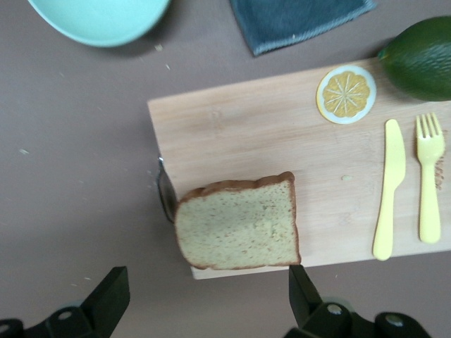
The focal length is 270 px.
Query: In a Ken Burns effect going from the metal handle at pixel (163,193) to the lemon slice at pixel (345,94), does the view drift left or right?
1: right
2: left
Result: 1
Query: Suppose someone exchanges the positions of the metal handle at pixel (163,193) and the lemon slice at pixel (345,94); where would the lemon slice at pixel (345,94) sit relative to the metal handle at pixel (163,193) in the photo, left or right?
1: left
2: right
Result: 1
